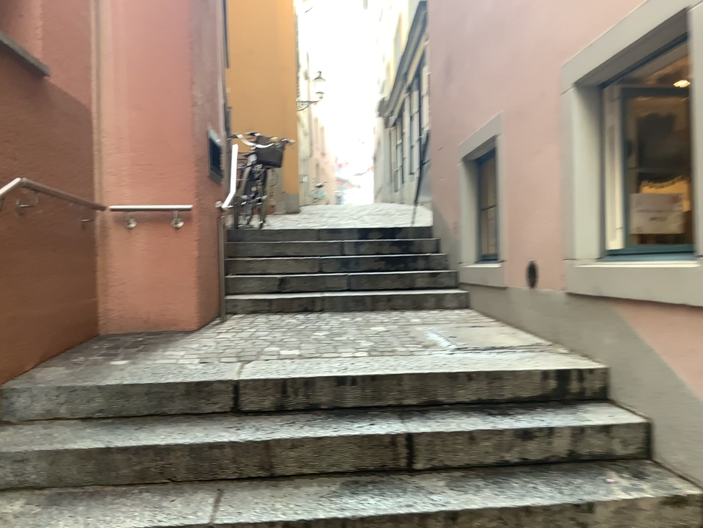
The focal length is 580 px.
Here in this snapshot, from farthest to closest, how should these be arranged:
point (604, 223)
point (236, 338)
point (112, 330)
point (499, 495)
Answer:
point (112, 330), point (236, 338), point (604, 223), point (499, 495)

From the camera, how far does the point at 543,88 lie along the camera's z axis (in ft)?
11.3

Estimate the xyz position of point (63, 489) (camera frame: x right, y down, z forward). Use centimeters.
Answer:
(-105, 84, 218)

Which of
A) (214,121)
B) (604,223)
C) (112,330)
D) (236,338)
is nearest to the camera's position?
(604,223)

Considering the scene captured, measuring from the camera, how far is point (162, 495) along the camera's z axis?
2.11 m

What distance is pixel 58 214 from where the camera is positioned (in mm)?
3162

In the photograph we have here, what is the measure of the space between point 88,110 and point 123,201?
1.99 ft

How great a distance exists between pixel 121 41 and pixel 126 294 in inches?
66.1

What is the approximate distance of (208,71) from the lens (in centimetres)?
435

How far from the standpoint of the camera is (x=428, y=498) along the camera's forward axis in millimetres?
2049

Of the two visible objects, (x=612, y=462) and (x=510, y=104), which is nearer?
(x=612, y=462)

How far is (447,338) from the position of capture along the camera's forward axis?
140 inches

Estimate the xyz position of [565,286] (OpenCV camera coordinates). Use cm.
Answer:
(117, 12, 310)

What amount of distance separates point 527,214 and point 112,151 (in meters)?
2.74

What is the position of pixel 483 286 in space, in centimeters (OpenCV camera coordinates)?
(111, 18, 472)

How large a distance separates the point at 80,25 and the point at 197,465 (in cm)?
275

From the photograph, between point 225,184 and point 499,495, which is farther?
point 225,184

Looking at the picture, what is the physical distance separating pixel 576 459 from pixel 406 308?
2.67m

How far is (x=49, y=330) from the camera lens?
3.03m

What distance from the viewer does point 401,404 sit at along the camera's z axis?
2645mm

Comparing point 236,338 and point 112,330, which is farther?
point 112,330

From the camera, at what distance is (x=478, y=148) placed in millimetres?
4684

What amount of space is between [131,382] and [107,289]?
149cm
